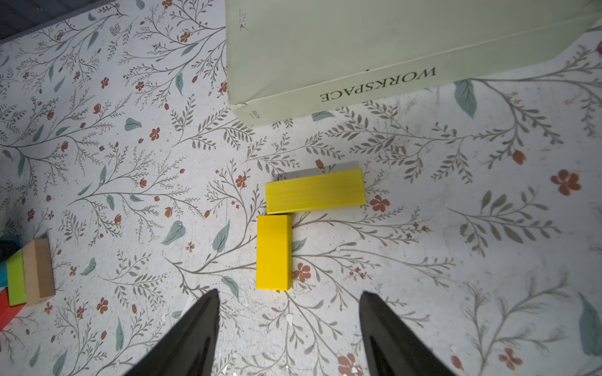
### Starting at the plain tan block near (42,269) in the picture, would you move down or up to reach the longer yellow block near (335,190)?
Up

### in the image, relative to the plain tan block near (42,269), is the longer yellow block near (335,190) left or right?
Right

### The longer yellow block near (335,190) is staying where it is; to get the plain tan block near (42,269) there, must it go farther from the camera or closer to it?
Closer

